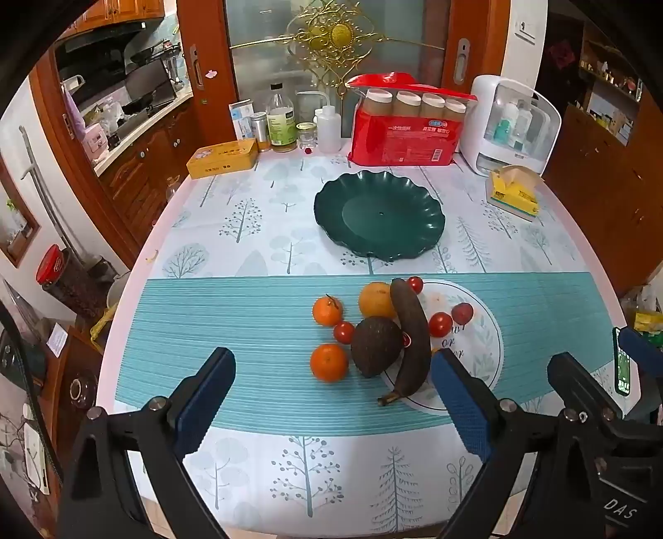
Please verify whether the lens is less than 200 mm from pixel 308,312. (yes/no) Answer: no
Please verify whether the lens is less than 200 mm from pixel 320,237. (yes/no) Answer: no
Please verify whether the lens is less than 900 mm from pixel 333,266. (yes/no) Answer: yes
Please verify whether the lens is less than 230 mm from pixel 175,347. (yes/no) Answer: no
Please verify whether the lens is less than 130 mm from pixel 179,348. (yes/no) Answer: no
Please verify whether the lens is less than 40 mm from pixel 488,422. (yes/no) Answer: no
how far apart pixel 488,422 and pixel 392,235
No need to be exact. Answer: 396 mm
